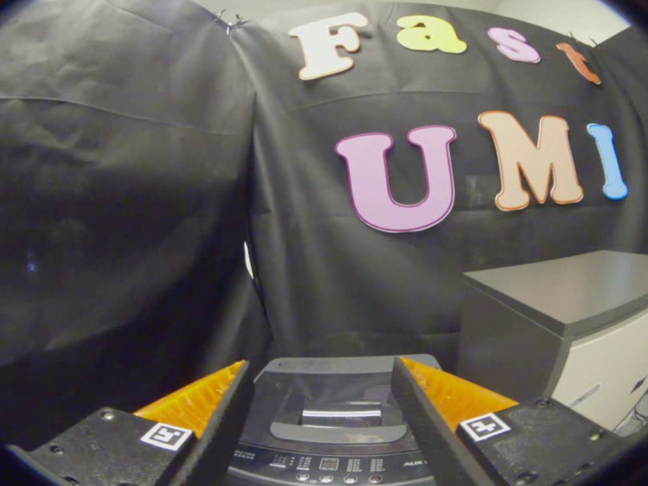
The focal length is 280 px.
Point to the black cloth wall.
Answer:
[127,211]

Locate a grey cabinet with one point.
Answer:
(577, 320)

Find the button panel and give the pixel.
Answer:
[331, 467]

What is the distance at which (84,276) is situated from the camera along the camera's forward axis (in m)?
0.23

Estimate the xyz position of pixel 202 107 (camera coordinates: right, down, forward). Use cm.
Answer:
(-18.2, -23.3, 35.0)

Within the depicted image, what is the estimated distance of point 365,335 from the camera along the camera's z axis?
40.1cm

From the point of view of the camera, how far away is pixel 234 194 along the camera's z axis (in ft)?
1.32

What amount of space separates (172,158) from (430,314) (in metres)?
0.44

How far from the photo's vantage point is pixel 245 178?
16.34 inches

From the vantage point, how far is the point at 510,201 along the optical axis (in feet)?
1.09

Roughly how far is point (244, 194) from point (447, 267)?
325mm

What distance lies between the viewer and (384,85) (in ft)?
1.13

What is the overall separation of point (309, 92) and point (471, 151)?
25.5cm

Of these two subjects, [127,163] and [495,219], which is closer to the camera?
[127,163]

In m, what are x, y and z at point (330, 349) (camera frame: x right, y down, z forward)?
(0.011, 0.189, 0.409)

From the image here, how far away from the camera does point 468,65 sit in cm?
30.4

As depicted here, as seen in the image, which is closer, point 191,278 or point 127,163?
point 127,163

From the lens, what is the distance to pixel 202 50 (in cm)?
34.0

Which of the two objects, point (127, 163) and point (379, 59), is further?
point (379, 59)

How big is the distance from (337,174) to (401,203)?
10.2 cm
